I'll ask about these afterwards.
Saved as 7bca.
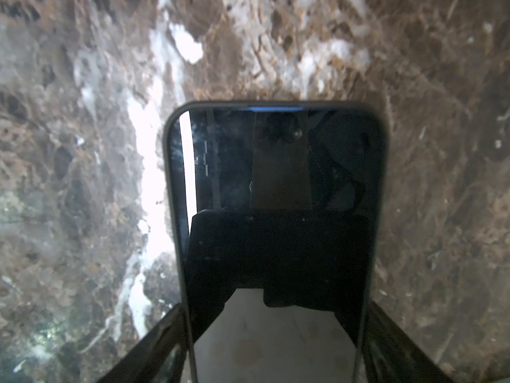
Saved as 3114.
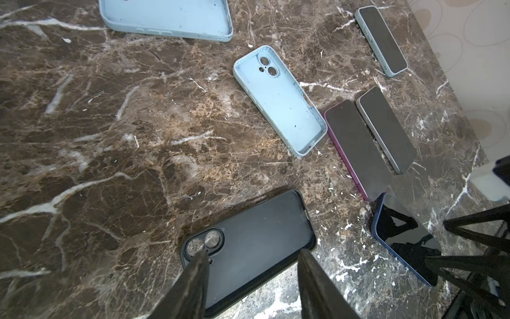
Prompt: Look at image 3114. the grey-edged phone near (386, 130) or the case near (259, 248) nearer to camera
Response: case

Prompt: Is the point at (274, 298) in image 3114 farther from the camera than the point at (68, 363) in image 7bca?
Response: yes

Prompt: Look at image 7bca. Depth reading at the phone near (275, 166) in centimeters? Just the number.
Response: 8.2

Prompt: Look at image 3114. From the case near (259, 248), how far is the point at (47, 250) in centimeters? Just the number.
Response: 18.3

